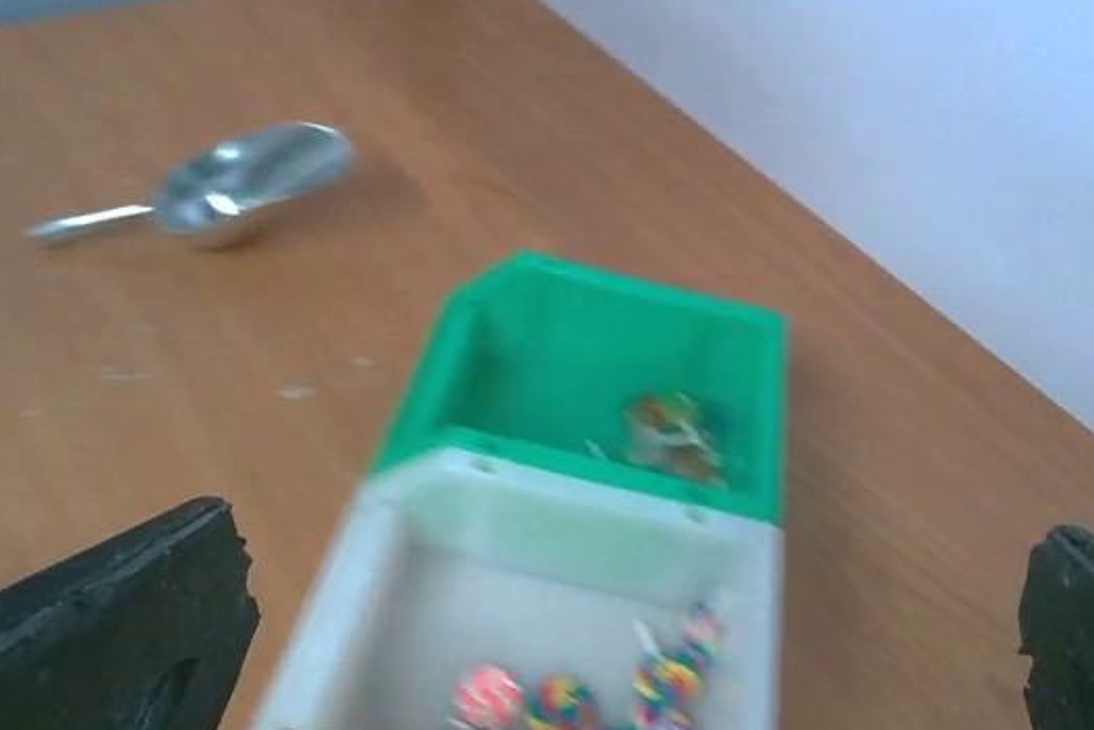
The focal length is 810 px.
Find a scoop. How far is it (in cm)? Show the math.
Location: (214, 200)
Opposite edges: (179, 166), (216, 248)
Apparent size = sqrt((216 - 179)^2 + (248 - 166)^2) = 90 px
Physical size: about 5.6 cm
Depth = focal length * physical size / apparent size = 810 * 5.6 / 90 = 50.4 cm
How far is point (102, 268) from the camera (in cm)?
46.2
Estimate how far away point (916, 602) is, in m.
0.407
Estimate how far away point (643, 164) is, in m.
0.621
